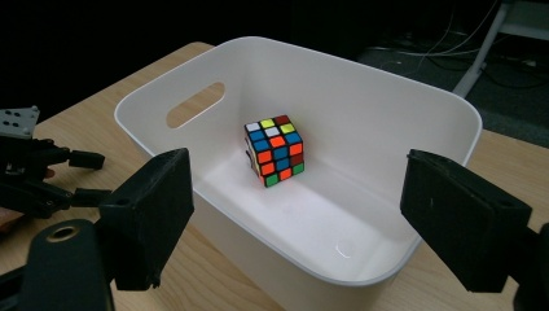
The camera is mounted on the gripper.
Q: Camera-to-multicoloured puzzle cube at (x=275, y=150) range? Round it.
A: 32 cm
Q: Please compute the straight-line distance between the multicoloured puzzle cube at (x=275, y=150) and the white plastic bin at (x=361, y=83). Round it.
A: 11 cm
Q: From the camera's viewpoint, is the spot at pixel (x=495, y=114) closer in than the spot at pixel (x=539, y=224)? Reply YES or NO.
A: NO
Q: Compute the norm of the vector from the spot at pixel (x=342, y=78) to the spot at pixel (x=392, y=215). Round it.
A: 16 cm
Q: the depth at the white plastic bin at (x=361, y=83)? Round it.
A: 27 cm
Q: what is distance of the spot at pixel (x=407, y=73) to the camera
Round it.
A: 168 cm
